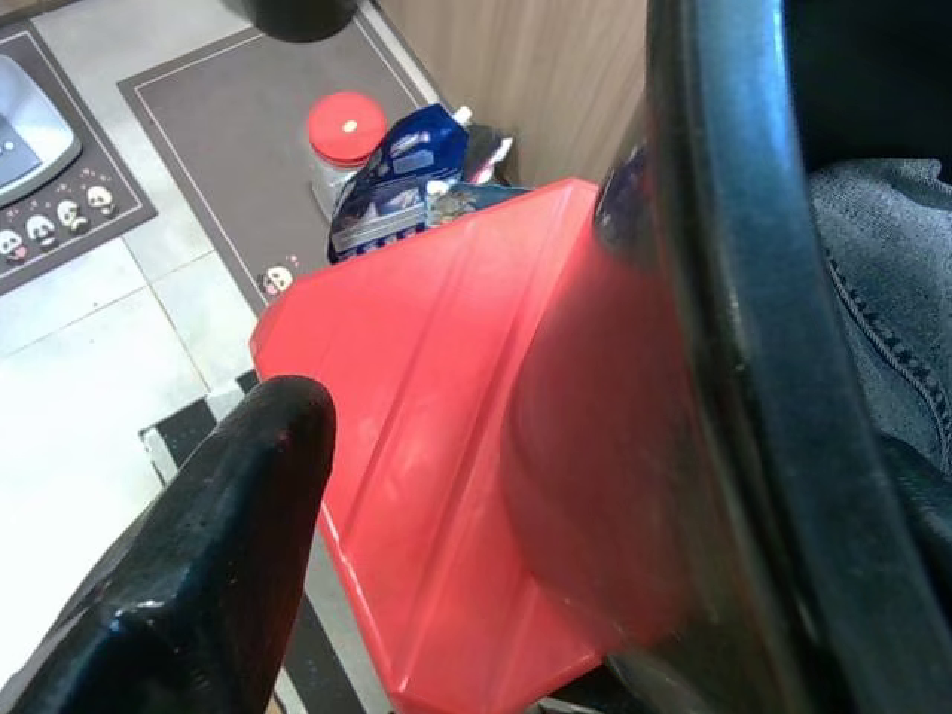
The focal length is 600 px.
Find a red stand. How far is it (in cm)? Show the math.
Location: (446, 448)
Edge pixels: (423, 234), (595, 667)
Span in the image = sqrt((595 - 423)^2 + (667 - 234)^2) = 466 px
True span ≈ 26.2 cm
Depth = focal length * true span / span in the image = 600 * 26.2 / 466 = 33.7 cm
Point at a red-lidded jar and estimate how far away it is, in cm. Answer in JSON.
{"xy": [347, 133], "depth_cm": 81.9}
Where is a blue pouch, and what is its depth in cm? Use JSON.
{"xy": [394, 177], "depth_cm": 79.0}
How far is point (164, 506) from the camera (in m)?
0.06
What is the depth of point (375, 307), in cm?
35.6
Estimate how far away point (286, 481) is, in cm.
7.4
